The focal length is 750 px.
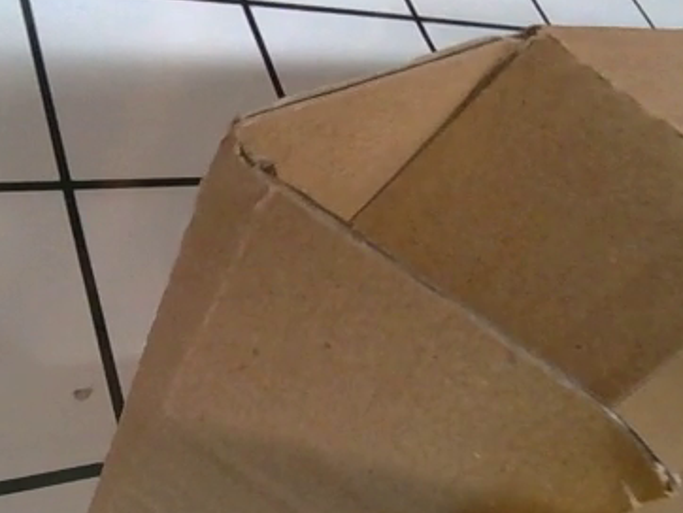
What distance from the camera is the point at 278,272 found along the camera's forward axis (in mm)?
77

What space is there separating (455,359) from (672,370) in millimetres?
291

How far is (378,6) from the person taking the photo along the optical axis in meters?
0.39

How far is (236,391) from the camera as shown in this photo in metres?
0.09

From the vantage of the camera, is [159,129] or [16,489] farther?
[159,129]

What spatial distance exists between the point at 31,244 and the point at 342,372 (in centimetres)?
18.1

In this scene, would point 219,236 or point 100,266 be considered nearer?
point 219,236

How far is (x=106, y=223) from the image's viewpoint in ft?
0.81

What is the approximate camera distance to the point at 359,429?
0.273 feet

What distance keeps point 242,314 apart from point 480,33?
370mm

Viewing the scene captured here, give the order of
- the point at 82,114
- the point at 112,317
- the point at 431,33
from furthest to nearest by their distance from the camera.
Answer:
the point at 431,33 → the point at 82,114 → the point at 112,317

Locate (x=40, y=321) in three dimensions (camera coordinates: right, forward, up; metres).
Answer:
(-0.092, 0.218, -0.020)

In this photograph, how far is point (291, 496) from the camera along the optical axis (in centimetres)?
9.3

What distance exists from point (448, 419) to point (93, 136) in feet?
0.72

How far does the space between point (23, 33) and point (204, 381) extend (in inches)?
9.33

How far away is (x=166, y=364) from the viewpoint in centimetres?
9.0

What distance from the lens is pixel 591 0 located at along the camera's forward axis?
496 millimetres

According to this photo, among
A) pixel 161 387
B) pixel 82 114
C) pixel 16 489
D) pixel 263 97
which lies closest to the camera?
pixel 161 387

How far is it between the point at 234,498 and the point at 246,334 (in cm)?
2.9

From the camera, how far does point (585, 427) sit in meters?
0.07

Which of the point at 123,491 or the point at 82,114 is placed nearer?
the point at 123,491

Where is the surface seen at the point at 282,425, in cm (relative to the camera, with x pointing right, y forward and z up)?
(-0.7, 8.8, -2.0)

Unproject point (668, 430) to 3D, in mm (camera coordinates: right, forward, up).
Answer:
(131, 312, -71)
